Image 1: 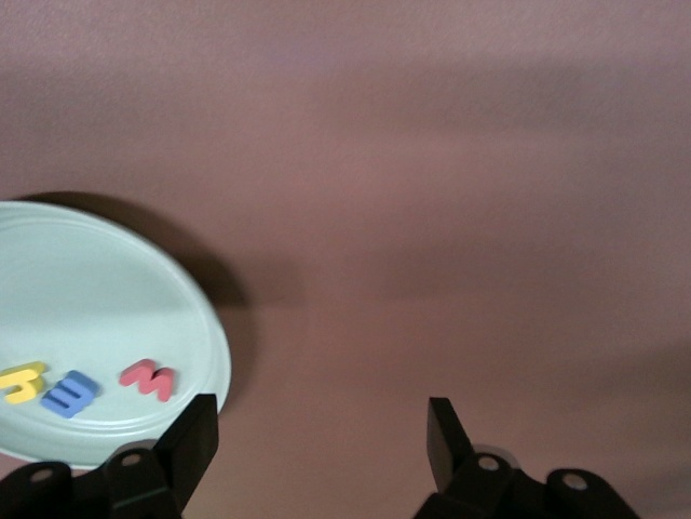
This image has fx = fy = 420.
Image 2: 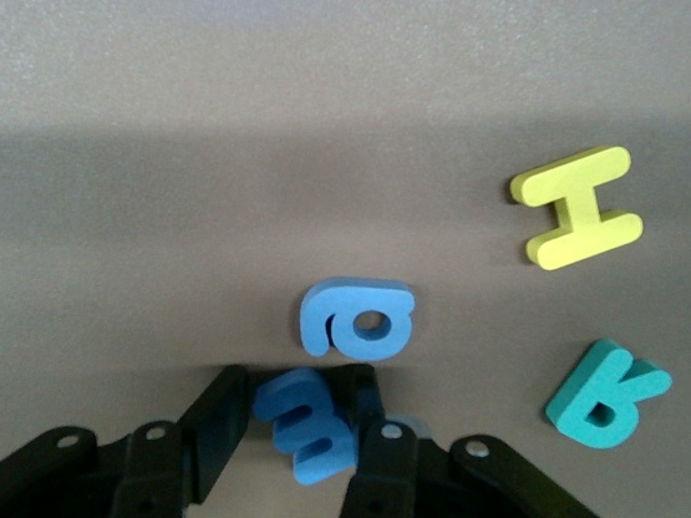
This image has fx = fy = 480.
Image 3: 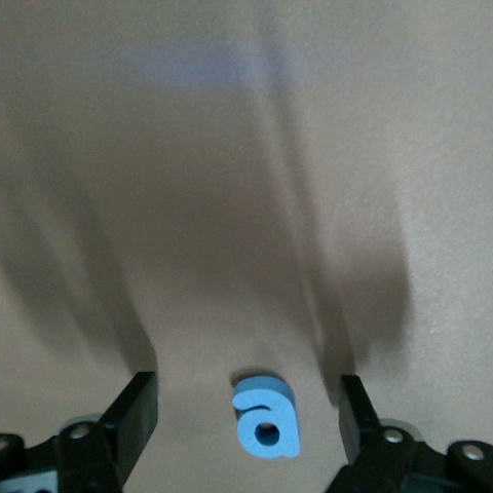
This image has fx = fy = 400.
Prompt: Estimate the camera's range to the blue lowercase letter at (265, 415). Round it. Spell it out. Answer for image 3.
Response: Fifteen centimetres.

